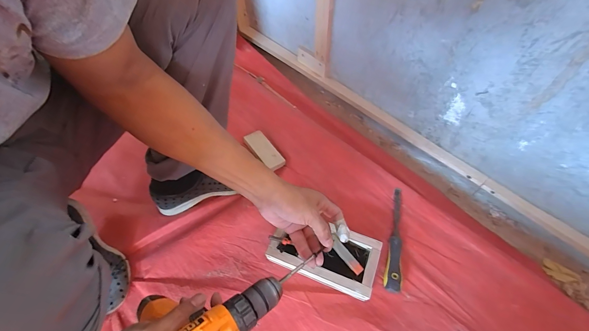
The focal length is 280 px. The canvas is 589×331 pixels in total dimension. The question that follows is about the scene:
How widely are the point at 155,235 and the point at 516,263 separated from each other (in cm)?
77.0

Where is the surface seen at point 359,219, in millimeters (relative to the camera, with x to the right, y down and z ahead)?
(147, 124, 636)

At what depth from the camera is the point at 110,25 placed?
0.851 ft

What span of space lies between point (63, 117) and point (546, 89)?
745 millimetres

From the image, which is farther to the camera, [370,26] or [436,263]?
[370,26]

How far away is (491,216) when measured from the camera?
2.241ft

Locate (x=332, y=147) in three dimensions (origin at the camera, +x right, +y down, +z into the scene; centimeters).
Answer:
(10.0, -4.7, 74.2)

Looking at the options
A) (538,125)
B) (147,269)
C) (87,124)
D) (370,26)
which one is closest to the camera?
(87,124)

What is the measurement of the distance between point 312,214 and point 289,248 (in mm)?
170

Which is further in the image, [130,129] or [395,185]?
[395,185]

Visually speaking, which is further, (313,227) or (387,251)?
(387,251)

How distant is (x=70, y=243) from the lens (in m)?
0.182

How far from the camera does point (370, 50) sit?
0.719m

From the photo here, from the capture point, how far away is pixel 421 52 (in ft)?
1.995

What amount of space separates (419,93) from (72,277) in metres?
0.707

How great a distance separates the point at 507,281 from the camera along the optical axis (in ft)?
1.791

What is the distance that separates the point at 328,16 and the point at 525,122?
50.7 centimetres

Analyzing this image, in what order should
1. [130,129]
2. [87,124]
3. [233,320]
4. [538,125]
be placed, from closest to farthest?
[233,320] → [130,129] → [87,124] → [538,125]

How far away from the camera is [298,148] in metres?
0.738

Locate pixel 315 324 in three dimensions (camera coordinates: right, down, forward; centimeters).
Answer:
(3.9, 29.7, 52.1)

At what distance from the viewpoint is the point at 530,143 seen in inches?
21.47

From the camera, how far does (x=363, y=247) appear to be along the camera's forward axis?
56.3 centimetres

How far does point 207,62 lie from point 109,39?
19.2 cm
